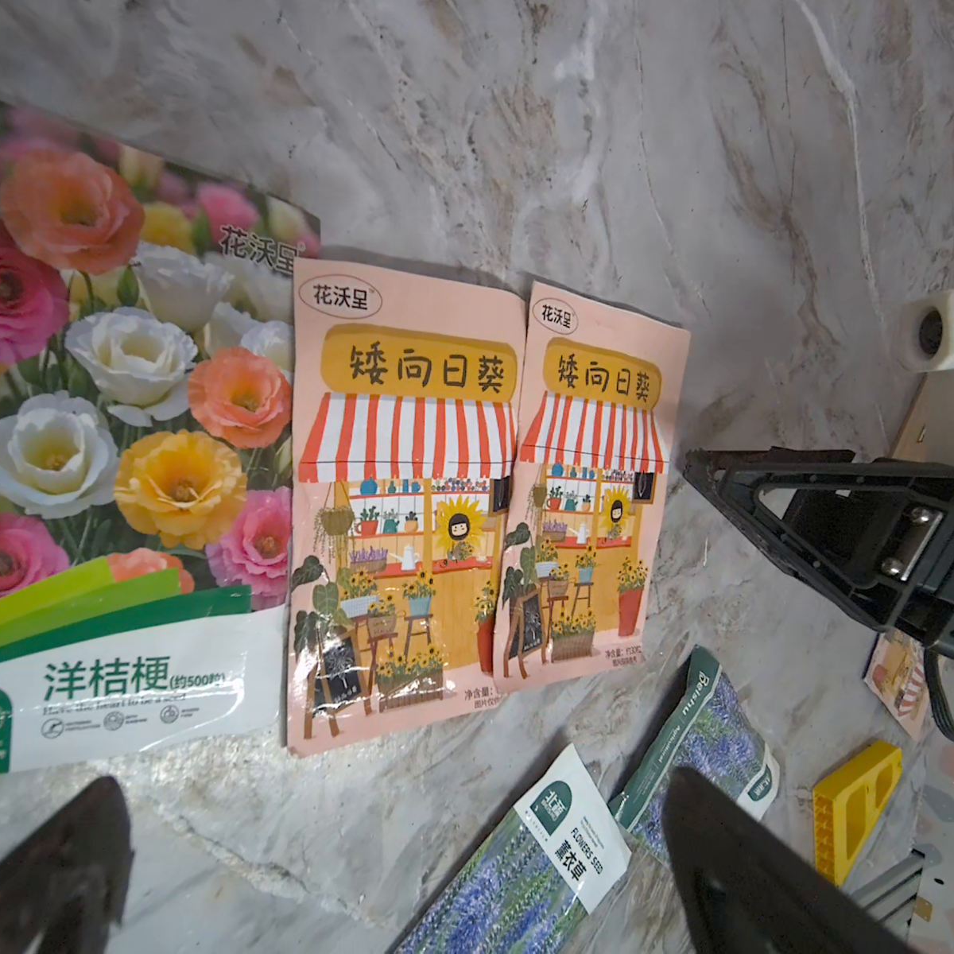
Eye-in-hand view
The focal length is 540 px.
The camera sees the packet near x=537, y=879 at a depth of 286 mm.
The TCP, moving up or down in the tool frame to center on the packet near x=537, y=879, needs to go 212 mm down.
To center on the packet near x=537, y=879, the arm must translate right.
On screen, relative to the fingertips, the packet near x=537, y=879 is lower.
